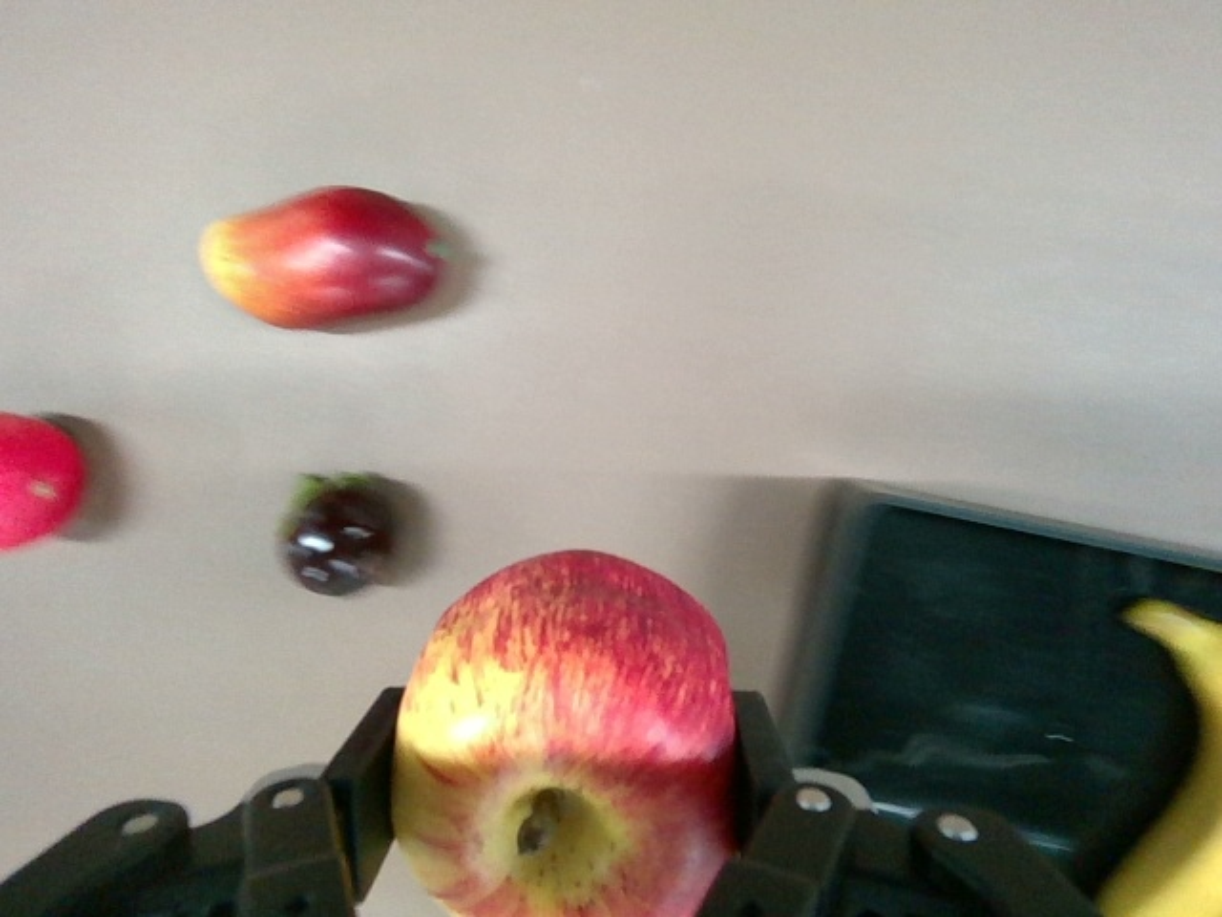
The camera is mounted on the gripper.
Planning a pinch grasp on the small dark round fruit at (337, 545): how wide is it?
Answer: About 2.1 in
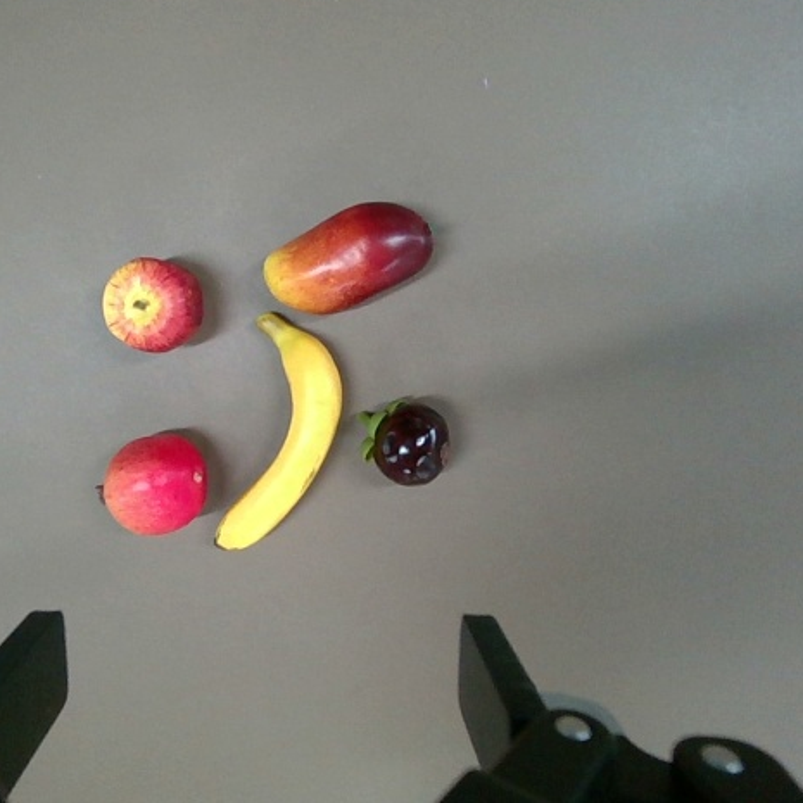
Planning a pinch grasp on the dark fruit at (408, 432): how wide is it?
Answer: About 2.4 in
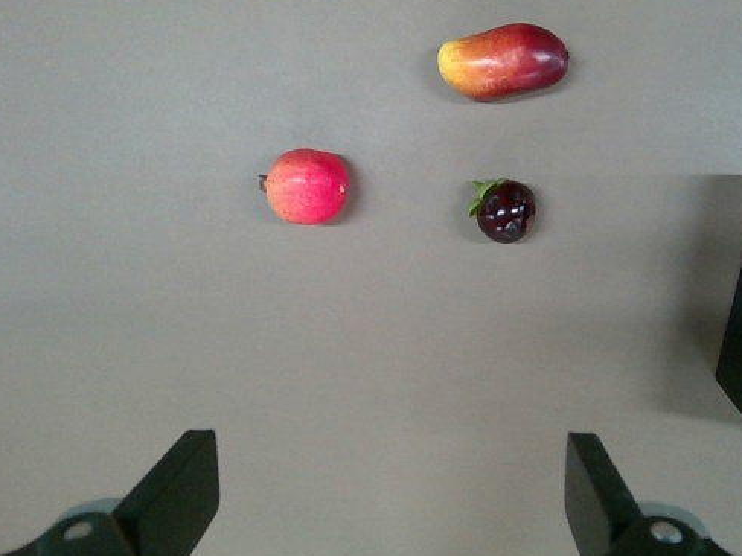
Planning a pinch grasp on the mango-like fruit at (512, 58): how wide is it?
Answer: About 2.5 in
